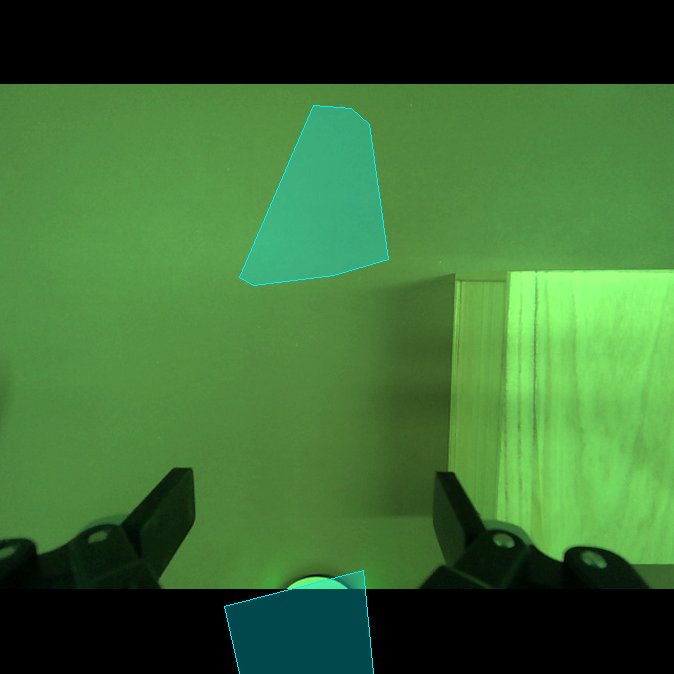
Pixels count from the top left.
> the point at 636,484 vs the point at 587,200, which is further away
the point at 587,200
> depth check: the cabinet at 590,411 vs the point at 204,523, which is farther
the point at 204,523
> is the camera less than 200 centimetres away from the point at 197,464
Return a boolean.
true
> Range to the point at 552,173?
approximately 61.8 centimetres
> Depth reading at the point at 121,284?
approximately 63.6 centimetres
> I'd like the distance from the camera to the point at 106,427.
approximately 66.8 centimetres
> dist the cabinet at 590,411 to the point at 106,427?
approximately 70.1 centimetres
